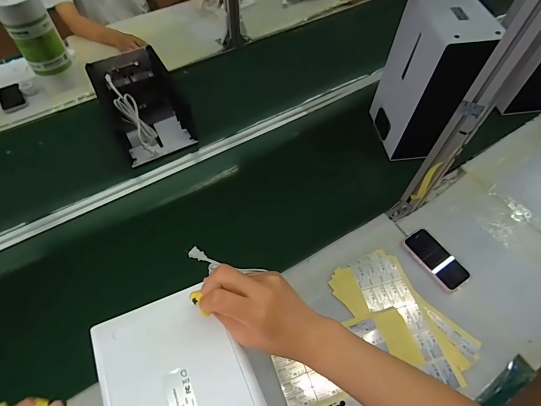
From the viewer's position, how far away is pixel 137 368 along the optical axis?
0.305 metres

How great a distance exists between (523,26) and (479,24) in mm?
259

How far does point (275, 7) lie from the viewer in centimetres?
139.1

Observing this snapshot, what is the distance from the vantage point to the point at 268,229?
38.37 inches

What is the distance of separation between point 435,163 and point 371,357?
49.3 cm

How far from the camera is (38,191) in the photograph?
0.991 m

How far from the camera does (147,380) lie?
0.991ft

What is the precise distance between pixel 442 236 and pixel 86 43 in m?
1.397

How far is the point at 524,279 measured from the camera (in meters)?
0.721

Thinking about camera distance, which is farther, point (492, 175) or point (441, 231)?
point (492, 175)

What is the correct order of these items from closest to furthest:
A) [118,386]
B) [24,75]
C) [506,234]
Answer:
[118,386], [506,234], [24,75]

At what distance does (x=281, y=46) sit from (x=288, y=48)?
1.24 inches

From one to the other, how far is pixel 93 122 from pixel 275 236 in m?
0.722

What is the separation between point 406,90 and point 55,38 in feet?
3.381

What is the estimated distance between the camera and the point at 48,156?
100.3 centimetres

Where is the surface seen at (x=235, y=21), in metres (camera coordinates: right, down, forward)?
(-0.127, -0.645, 1.180)

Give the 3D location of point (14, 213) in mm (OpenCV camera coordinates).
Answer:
(-770, 32, 946)

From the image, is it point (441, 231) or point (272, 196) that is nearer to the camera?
point (441, 231)

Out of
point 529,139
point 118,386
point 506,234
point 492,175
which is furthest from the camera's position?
point 529,139

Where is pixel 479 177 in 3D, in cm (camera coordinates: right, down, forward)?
(55.5, -6.6, 89.0)

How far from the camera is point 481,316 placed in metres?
0.699

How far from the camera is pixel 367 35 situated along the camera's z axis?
1.270 metres
